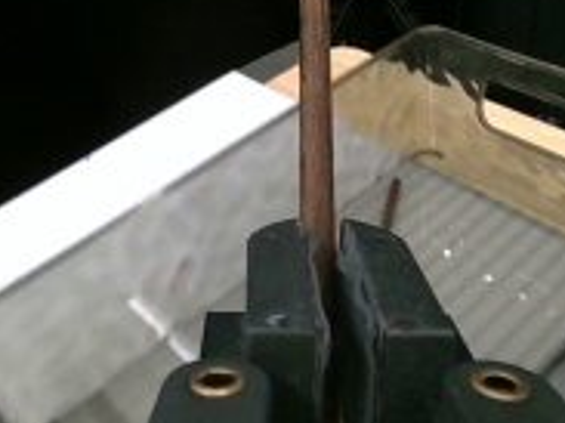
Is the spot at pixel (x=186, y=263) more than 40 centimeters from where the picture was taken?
No.
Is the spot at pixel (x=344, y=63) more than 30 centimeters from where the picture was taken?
Yes.
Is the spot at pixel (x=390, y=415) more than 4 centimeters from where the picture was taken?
Yes.
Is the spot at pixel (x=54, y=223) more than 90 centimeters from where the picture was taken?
No.
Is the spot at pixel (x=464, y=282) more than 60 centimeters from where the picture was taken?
No.
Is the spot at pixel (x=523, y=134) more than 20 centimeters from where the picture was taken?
Yes.
